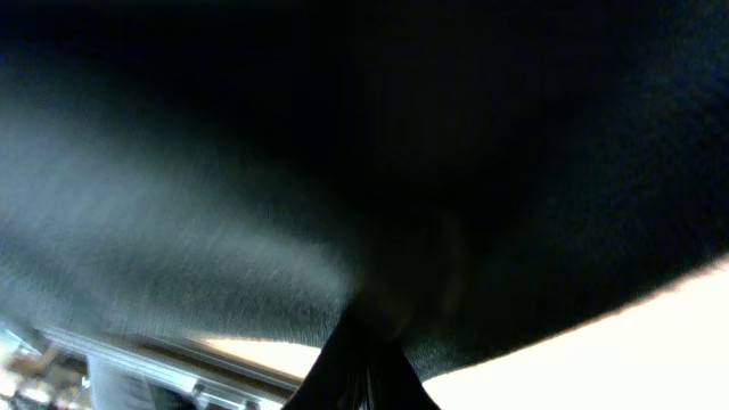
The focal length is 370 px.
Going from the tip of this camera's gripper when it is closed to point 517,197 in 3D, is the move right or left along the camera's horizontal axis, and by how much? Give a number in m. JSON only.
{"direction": "right", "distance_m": 0.042}

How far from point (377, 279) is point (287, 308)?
1.66 inches

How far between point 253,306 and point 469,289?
85 millimetres

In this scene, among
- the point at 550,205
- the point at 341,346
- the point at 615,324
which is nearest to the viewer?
the point at 341,346

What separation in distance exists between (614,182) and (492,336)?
0.07m

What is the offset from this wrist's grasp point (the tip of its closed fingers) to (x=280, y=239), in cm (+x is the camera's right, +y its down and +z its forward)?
(-2.7, -2.3, 2.9)

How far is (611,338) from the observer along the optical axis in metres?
0.13

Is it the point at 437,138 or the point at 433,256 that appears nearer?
the point at 437,138

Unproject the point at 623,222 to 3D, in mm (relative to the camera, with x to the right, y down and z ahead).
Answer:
(68, 5, 95)

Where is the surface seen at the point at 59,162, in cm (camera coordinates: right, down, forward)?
(-10.7, -1.5, 13.0)

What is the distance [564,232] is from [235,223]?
0.10 m

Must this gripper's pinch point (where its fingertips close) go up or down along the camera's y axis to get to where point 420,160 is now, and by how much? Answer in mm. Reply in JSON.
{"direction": "up", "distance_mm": 46}

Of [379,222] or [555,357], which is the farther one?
[555,357]

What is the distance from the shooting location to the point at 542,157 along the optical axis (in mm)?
89

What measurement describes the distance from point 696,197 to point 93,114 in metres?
0.17

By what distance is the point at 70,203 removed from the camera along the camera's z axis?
14.4 cm

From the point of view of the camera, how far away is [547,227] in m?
0.10

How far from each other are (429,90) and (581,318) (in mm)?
95

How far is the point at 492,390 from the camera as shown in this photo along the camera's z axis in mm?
188

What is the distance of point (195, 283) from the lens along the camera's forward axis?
0.503ft

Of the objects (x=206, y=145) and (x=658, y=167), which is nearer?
(x=658, y=167)

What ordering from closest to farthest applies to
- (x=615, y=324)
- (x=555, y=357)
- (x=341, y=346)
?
(x=341, y=346) → (x=615, y=324) → (x=555, y=357)

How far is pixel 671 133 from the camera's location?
0.08 metres

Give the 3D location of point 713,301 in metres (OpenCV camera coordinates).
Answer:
(0.100, 0.028, 0.104)

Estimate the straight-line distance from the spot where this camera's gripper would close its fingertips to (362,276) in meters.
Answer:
0.03

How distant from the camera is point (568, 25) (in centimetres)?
6.9

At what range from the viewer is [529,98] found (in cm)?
8.0
